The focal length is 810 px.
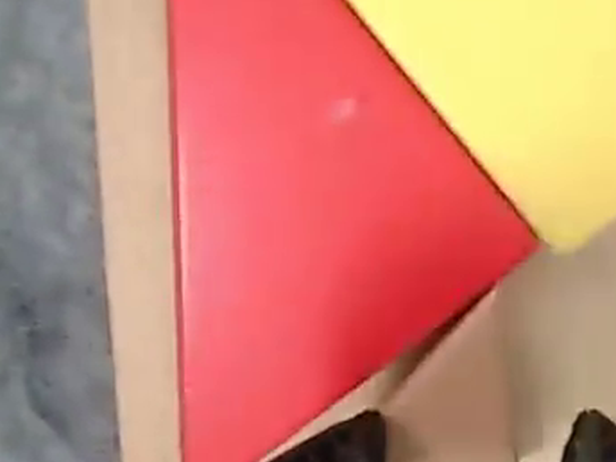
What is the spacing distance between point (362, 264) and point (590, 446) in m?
0.04

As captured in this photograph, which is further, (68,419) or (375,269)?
(68,419)

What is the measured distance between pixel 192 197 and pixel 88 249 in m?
0.02

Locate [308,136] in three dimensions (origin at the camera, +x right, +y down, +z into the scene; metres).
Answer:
(0.000, -0.012, 0.106)

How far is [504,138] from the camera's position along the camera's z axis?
10.2cm

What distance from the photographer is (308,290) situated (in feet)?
0.37

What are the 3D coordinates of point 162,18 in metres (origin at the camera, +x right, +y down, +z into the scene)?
(-0.017, -0.026, 0.106)

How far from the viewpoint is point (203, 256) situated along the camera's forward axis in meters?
0.11

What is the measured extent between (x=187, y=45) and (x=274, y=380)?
0.152 ft

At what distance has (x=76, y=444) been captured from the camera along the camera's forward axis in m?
0.14

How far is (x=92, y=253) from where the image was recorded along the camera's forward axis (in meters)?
0.13

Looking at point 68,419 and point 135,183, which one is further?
point 68,419

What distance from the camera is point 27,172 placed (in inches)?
4.90

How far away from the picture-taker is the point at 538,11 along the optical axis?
0.321ft

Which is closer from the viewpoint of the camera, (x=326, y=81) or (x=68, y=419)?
(x=326, y=81)

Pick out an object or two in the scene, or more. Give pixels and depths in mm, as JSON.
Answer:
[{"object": "tray", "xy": [129, 235], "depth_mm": 115}, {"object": "yellow triangle", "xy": [611, 22], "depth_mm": 97}, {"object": "red triangle", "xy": [290, 235], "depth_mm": 110}]

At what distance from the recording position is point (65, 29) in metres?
0.12
